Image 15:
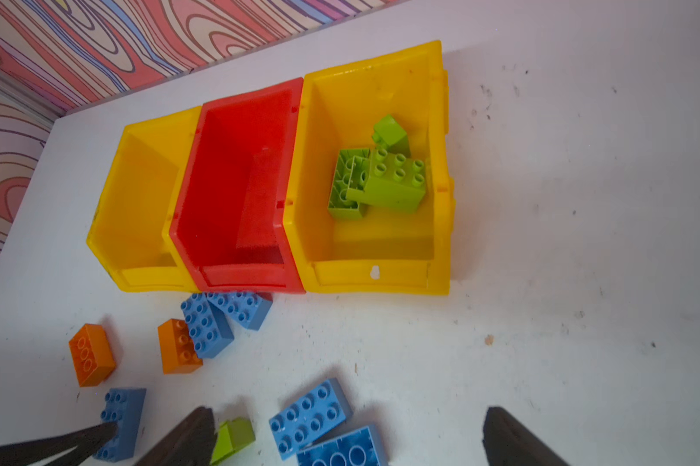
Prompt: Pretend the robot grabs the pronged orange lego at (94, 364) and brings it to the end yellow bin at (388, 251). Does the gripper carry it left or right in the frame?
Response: right

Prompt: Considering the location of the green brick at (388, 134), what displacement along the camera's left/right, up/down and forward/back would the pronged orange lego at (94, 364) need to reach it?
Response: 33 cm right, 22 cm up, 6 cm back

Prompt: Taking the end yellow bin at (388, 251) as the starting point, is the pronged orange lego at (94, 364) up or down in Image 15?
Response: down

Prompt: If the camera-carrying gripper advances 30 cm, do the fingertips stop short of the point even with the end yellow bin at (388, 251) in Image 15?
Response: no

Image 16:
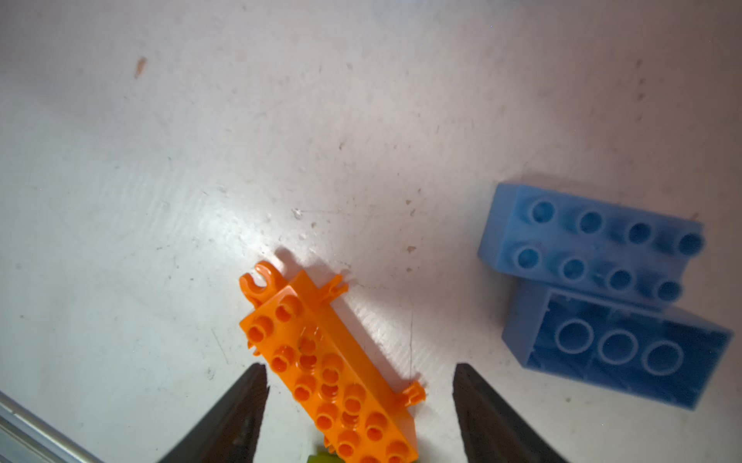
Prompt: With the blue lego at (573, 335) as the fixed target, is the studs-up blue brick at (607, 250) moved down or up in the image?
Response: down

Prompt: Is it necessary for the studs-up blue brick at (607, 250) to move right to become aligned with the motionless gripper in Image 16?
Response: no

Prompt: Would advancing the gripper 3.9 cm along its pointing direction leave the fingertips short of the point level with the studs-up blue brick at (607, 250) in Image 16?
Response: no

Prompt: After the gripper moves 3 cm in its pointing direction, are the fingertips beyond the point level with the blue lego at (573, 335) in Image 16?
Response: yes

